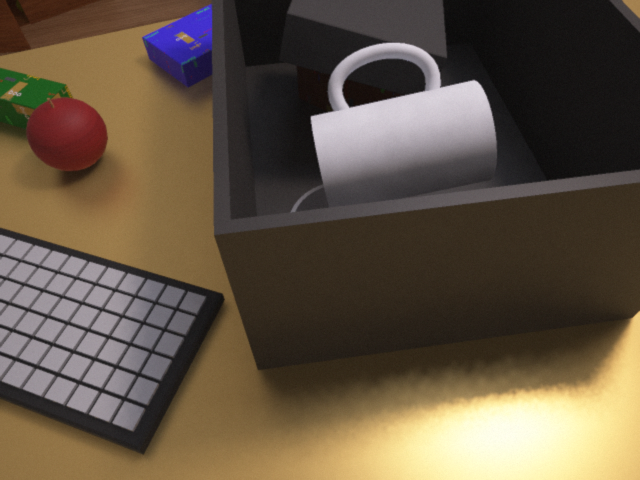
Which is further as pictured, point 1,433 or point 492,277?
point 1,433

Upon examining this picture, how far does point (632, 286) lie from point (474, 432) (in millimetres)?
153

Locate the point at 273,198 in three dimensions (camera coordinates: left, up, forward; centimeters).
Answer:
(4.5, 4.0, 48.8)

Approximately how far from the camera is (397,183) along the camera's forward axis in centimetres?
33.2

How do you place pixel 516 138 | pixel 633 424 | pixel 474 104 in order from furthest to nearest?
pixel 516 138 > pixel 633 424 > pixel 474 104

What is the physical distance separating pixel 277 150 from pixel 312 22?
0.154 m

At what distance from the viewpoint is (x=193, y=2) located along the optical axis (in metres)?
2.163

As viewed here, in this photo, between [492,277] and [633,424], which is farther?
[633,424]

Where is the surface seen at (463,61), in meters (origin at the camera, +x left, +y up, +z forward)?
(-0.174, 0.216, 0.612)

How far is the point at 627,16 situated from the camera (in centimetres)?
35.8

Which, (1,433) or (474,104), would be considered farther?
(1,433)

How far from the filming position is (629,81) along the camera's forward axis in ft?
1.187

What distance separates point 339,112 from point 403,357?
7.48 inches

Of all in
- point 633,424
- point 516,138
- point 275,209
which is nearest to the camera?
point 633,424

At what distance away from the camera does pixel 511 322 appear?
0.380 meters

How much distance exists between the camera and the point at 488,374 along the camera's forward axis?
379 millimetres

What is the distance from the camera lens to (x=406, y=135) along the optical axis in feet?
1.051

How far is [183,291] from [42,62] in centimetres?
42.9

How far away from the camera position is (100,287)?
41.6 centimetres

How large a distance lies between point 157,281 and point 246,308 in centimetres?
14.3

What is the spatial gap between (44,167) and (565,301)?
0.507m

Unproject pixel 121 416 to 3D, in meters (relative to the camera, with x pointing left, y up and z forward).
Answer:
(0.138, -0.123, 0.352)

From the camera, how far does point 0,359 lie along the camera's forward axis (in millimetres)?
380
